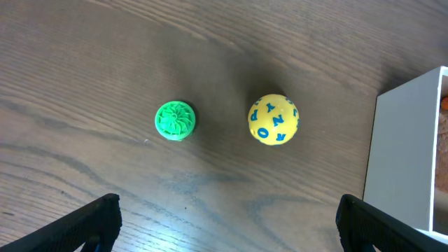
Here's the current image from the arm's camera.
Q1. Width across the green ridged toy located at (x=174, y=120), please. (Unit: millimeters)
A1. 52 millimeters

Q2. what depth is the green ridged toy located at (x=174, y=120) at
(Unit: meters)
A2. 0.290 meters

